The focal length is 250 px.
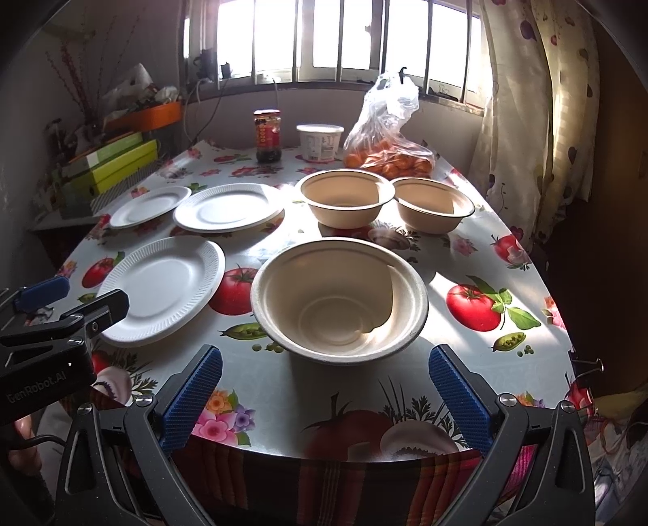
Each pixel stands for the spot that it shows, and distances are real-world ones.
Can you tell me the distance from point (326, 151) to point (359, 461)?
605mm

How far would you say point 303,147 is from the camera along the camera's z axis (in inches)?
22.48

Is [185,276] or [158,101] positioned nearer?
[185,276]

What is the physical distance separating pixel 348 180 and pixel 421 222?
135mm

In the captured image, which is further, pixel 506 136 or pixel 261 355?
pixel 506 136

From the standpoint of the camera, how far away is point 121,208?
374 mm

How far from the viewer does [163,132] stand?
0.624 m

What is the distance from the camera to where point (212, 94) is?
0.638 meters

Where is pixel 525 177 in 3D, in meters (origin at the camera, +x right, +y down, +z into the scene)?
(0.493, -0.239, 0.422)

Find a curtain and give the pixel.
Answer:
(538,121)

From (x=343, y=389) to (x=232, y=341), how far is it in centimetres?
9.9

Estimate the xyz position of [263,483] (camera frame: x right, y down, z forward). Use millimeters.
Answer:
(-39, 137, 117)

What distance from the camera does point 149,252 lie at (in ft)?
0.906

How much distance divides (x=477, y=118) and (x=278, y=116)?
658mm

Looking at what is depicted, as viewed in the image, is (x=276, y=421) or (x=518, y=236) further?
(x=518, y=236)

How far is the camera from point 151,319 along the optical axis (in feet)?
0.669

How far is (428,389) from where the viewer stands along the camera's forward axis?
16.6 centimetres

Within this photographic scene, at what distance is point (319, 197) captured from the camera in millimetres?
358
